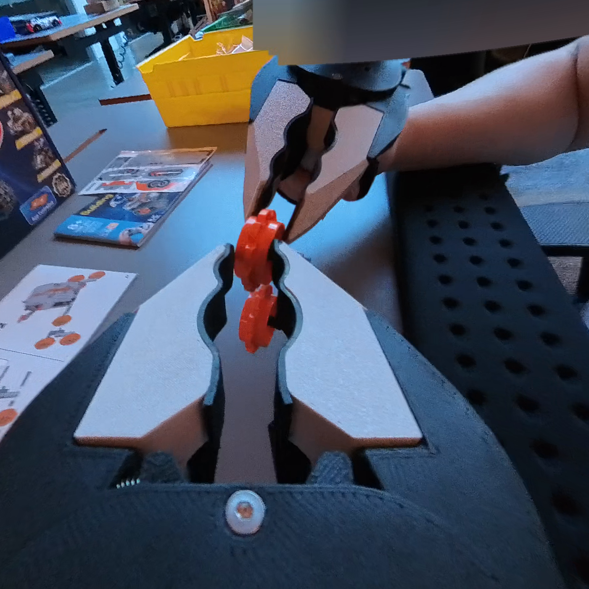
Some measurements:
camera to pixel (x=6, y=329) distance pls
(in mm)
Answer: About 270 mm from the camera.
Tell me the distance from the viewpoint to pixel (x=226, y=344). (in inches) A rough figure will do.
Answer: Pixel (x=226, y=344) sits about 10 in away.
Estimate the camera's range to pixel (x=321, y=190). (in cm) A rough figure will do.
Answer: Its depth is about 17 cm.
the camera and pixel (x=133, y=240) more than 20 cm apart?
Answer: Yes.
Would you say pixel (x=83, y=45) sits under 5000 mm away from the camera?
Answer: Yes.
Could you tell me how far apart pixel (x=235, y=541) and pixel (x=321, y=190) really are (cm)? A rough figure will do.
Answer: About 15 cm.
